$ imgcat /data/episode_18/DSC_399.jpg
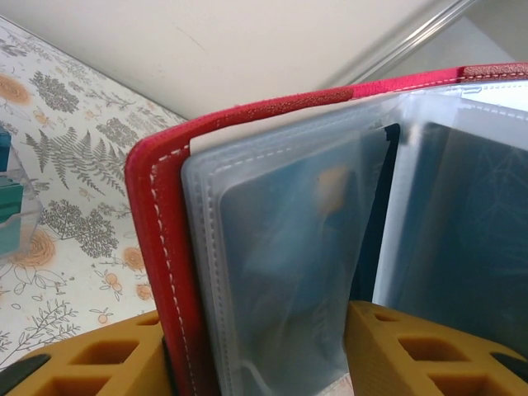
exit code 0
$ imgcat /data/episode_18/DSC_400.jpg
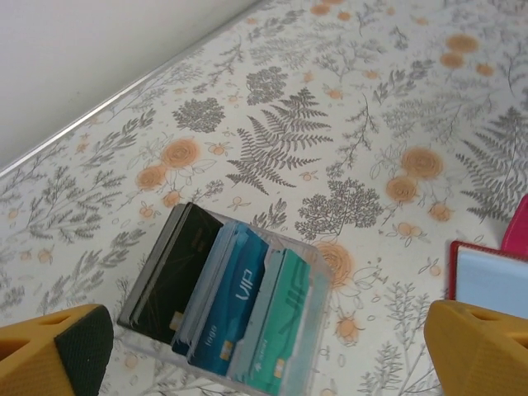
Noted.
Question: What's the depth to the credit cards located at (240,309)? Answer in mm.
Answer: 220

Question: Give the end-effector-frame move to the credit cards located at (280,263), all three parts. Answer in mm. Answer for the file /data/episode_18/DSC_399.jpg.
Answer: 3 right, 26 up, 9 back

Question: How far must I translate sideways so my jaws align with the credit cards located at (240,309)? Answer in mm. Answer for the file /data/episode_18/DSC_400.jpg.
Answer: 17 left

